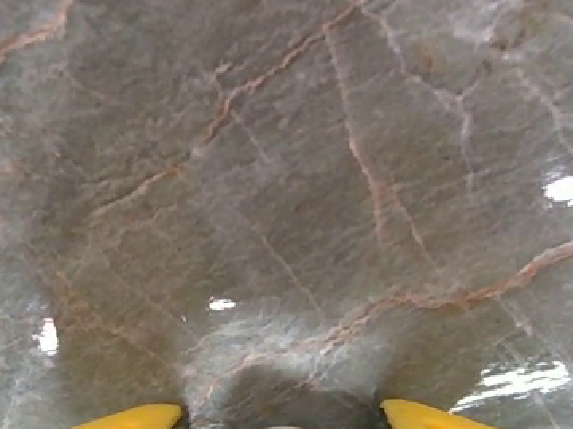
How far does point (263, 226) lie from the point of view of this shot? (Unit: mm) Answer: 76 mm
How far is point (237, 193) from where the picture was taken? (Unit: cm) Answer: 7.4 cm
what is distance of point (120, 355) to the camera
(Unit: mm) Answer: 86 mm
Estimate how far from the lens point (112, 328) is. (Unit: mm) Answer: 83 mm
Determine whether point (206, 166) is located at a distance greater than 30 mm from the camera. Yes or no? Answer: Yes
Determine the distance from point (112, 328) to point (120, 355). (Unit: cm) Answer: 0.5 cm
